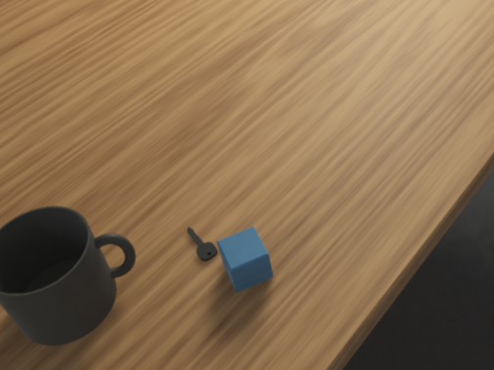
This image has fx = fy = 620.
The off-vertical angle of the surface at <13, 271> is 0 degrees.
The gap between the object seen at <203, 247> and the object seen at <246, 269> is 1.3 cm.
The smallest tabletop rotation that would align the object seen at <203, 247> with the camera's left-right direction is 57 degrees.
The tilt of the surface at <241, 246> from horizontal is 0 degrees.
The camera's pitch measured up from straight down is 43 degrees.
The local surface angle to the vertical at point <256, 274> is 0 degrees.
